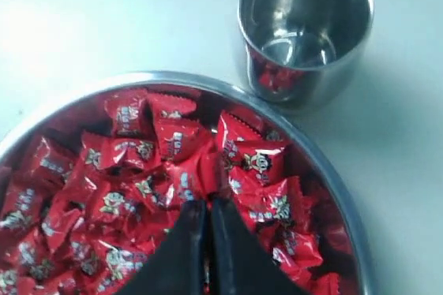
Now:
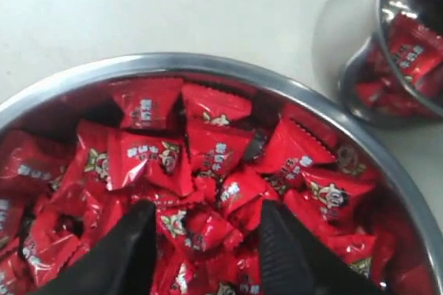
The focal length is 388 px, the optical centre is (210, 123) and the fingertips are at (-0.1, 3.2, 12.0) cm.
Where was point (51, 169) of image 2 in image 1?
[63, 164]
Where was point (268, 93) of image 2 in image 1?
[203, 91]
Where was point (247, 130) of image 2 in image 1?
[193, 120]
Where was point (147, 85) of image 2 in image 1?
[123, 96]
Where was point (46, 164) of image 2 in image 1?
[60, 160]
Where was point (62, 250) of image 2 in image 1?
[69, 219]
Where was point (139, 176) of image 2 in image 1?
[121, 160]
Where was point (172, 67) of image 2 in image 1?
[138, 81]
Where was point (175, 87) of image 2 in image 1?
[142, 95]
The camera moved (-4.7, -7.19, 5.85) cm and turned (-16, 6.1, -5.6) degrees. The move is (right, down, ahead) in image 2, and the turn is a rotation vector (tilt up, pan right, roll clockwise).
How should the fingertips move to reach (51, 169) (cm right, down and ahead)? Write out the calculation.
Match in image 1: (63, 164)
Lens distortion: small
Corrected for the turn = (63, 164) rotated by (16, -6.1, 5.6) degrees = (13, 36)
Parallax in y = 36 - 169 = -133 px
Pixels from centre = 36 - 123 = -87 px
Depth = (focal length * move down - pixels from centre * move ahead) / parallax = (388 * (-7.19) - (-87) * 5.85) / (-133) = (-2789.72 - (-508.95)) / (-133) = -2280.77 / (-133) = 17.1 cm
Right of the camera = (x - centre x) * depth / focal length = (51 - 210) * 17.1 / 388 = -7.0 cm
Down from the camera = (y - centre y) * depth / focal length = (169 - 123) * 17.1 / 388 = 2.0 cm
Offset = (right, down, depth) - fingertips = (-7.0, 2.0, 17.1) - (-0.1, 3.2, 12.0) = (-6.9, -1.2, 5.1) cm
If I closed now, would that point be between the fingertips? no
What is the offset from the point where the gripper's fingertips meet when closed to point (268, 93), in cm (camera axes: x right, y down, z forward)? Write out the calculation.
Match in image 1: (203, 91)
Lens distortion: small
Corrected for the turn = (203, 91) rotated by (16, -6.1, 5.6) degrees = (168, -27)
Parallax in y = -27 - 93 = -120 px
Pixels from centre = -27 - 123 = -150 px
Depth = (focal length * move down - pixels from centre * move ahead) / parallax = (388 * (-7.19) - (-150) * 5.85) / (-120) = (-2789.72 - (-877.5)) / (-120) = -1912.22 / (-120) = 15.9 cm
Right of the camera = (x - centre x) * depth / focal length = (268 - 210) * 15.9 / 388 = 2.4 cm
Down from the camera = (y - centre y) * depth / focal length = (93 - 123) * 15.9 / 388 = -1.2 cm
Offset = (right, down, depth) - fingertips = (2.4, -1.2, 15.9) - (-0.1, 3.2, 12.0) = (2.5, -4.4, 3.9) cm
If I closed now, would that point be between the fingertips? no
